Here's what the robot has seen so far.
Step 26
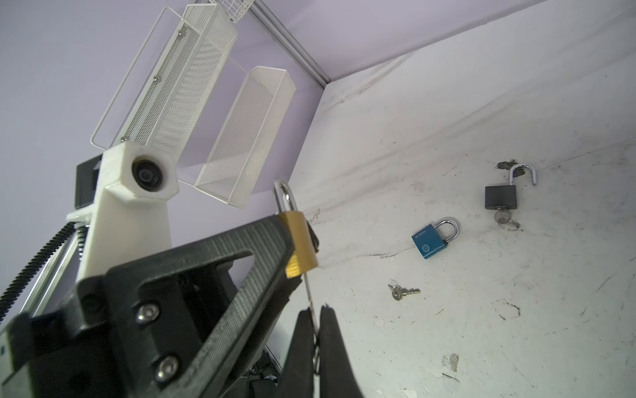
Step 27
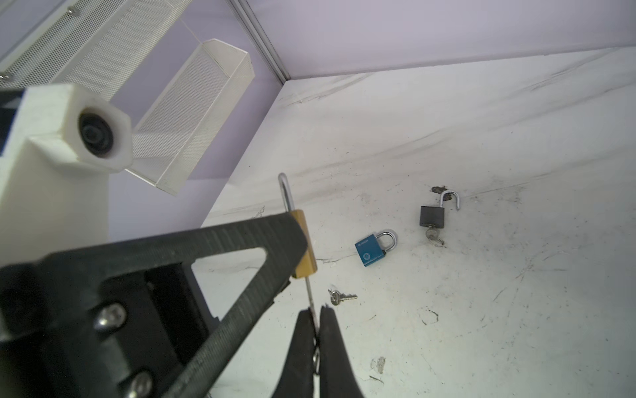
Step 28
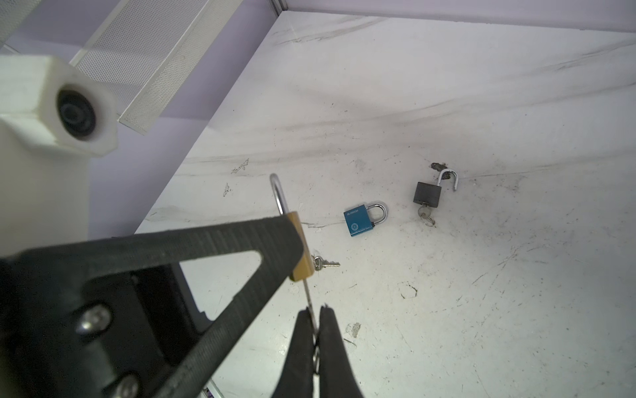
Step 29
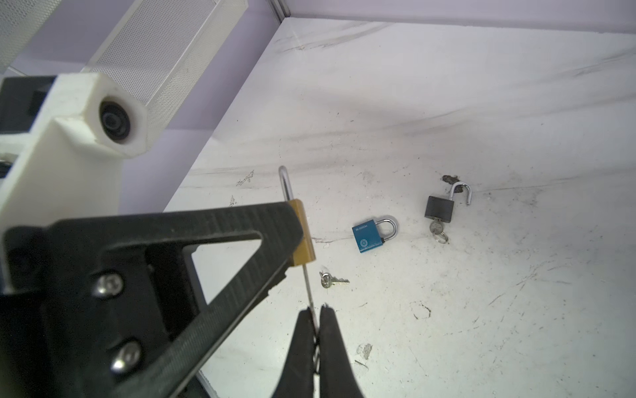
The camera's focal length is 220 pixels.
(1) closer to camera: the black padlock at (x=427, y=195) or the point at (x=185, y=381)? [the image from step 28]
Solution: The point at (x=185, y=381).
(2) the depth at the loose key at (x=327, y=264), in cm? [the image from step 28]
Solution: 34.3 centimeters.
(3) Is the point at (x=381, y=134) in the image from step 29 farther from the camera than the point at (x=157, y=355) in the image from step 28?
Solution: Yes.
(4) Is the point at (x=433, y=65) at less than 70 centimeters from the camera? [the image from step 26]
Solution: Yes.
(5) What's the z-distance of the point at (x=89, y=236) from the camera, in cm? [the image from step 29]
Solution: 7.0 centimeters.
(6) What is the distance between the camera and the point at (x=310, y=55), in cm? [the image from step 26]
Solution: 71.4 centimeters.
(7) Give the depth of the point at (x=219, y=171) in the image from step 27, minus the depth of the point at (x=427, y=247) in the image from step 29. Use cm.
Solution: 34.4 centimeters.
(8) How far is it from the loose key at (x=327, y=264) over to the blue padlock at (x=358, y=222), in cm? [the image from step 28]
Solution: 7.7 centimeters.
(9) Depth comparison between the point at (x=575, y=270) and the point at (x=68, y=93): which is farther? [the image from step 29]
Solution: The point at (x=575, y=270).
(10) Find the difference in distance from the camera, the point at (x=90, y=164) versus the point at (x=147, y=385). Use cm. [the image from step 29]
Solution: 4.2 centimeters.
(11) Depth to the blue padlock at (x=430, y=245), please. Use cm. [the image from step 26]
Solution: 32.5 centimeters.
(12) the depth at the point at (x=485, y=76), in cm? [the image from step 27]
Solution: 40.5 centimeters.
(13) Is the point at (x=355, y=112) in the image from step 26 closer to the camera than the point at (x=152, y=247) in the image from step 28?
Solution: No.
